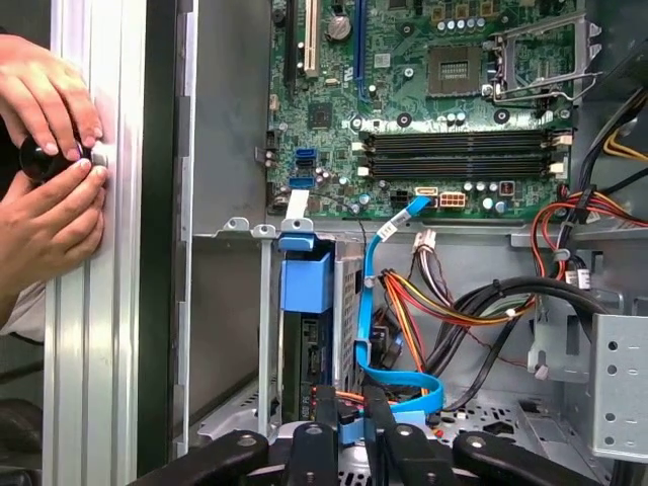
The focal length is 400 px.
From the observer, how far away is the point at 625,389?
0.538 feet

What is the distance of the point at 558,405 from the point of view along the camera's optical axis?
308 millimetres

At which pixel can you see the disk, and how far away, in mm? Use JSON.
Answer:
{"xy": [307, 290], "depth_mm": 204}

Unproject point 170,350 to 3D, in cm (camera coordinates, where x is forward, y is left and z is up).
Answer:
(20.7, 8.0, -5.3)

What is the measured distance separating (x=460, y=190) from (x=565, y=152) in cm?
7.9

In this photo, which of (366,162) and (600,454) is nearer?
(600,454)

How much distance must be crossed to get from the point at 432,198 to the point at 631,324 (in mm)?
172

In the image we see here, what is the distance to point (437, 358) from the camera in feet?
0.89

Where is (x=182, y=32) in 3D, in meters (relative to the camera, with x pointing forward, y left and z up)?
(0.207, 0.074, 0.112)

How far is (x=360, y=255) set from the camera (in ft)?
0.90

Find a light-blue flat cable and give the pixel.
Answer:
[399, 380]

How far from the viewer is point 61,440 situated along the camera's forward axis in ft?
1.44

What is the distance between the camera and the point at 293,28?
1.132 feet

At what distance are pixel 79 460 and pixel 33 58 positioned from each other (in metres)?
0.41

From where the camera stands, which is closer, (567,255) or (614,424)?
(614,424)

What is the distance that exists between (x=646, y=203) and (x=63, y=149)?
1.661 ft

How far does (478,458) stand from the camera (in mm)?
96

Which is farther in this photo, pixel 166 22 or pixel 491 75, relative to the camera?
pixel 491 75

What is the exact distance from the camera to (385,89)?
33.2 centimetres
